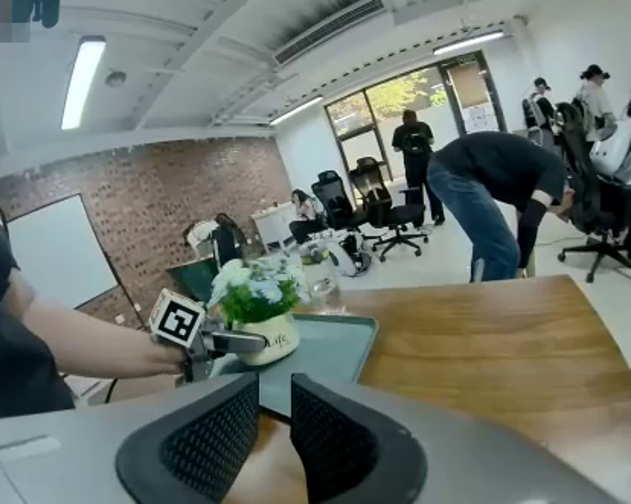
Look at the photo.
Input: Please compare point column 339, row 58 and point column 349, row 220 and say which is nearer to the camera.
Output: point column 349, row 220
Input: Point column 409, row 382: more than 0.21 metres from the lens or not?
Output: Yes.
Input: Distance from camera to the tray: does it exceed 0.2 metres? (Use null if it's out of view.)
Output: Yes.
